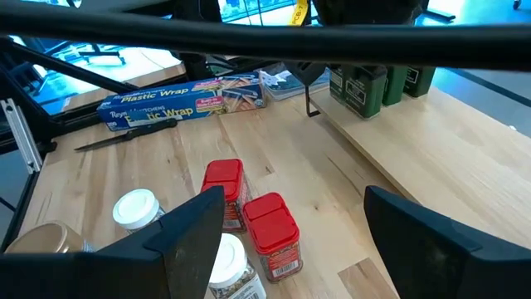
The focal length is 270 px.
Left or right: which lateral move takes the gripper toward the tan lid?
left

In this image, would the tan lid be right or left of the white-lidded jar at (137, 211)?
left

